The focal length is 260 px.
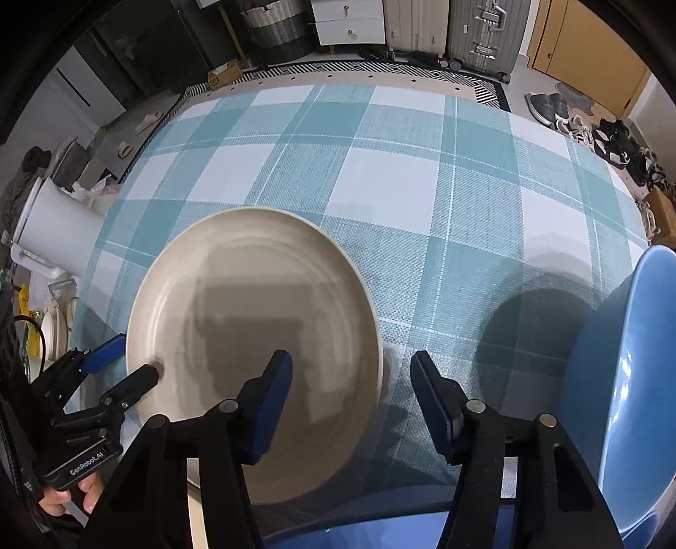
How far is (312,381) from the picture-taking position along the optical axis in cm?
15.9

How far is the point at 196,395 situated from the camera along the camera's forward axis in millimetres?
163

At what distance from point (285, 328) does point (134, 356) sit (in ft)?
0.459

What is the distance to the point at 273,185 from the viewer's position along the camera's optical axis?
0.208 m

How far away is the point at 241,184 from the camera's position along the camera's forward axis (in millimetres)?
213

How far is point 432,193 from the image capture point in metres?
0.188

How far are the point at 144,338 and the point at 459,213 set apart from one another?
276mm

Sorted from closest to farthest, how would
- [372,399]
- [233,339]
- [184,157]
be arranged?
1. [372,399]
2. [233,339]
3. [184,157]

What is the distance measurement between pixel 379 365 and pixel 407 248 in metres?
0.086

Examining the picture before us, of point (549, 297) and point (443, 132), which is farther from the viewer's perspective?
point (443, 132)

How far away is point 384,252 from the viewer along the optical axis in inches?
7.10

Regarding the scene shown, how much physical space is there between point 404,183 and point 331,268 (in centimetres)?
9.5

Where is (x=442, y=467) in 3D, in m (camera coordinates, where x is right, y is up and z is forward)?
(0.063, -0.121, 0.137)

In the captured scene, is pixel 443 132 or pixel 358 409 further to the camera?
pixel 443 132

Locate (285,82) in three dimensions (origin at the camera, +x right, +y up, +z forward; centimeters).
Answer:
(-35.0, 111.9, 102.5)

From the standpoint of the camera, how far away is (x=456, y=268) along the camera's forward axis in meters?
0.171

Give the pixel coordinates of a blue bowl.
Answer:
(625, 380)

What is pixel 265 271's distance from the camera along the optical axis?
0.585ft
